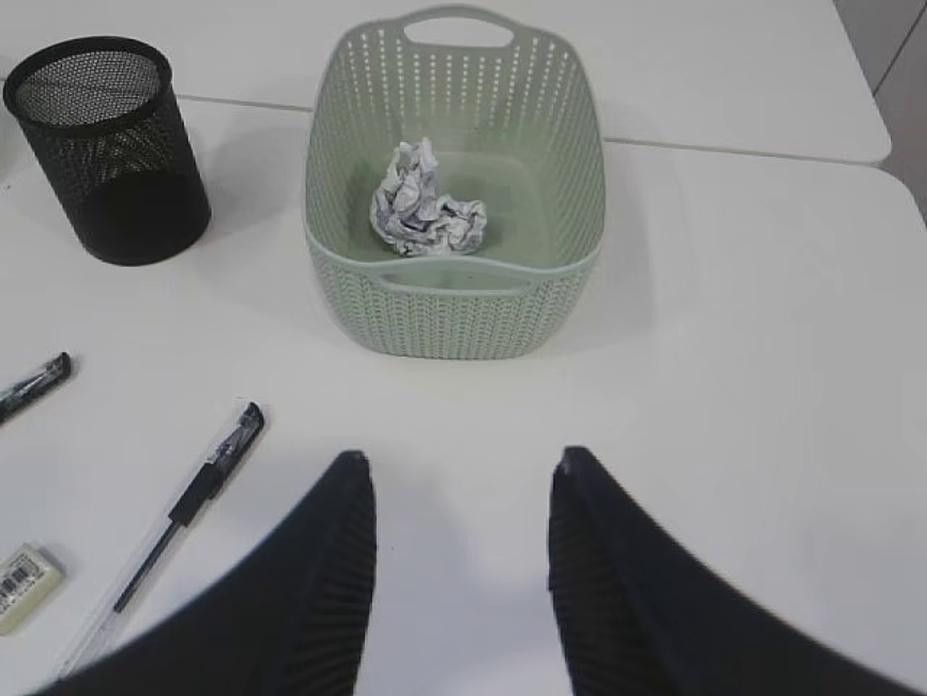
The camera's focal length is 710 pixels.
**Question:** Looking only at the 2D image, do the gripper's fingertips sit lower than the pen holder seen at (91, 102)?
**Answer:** yes

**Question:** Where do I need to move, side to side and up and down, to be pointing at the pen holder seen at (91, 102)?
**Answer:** 210 mm to the left, 15 mm up

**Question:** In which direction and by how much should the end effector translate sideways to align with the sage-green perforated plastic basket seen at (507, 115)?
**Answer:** 41 mm to the right

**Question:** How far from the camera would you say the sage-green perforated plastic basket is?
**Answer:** 488 mm

